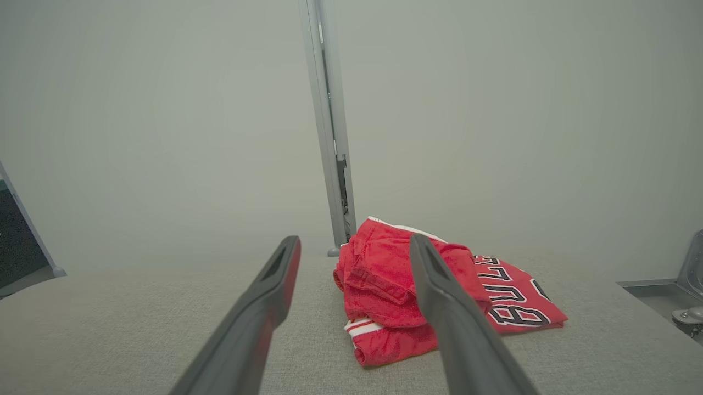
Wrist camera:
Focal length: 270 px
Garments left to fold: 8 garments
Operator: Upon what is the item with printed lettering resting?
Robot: On the grey surface
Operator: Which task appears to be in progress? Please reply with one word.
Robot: Folding
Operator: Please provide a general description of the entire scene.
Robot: Red fabric with white trim lies crumpled on a grey surface, and part of it bears large printed lettering. Two dark gripper fingers extend into the view from below. A pale wall and an upright metal post stand in the background.
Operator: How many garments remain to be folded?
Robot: There are 8 garments left to fold.
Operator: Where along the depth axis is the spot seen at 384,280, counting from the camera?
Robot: 0.271 m
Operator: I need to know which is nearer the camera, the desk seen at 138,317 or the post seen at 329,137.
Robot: the desk
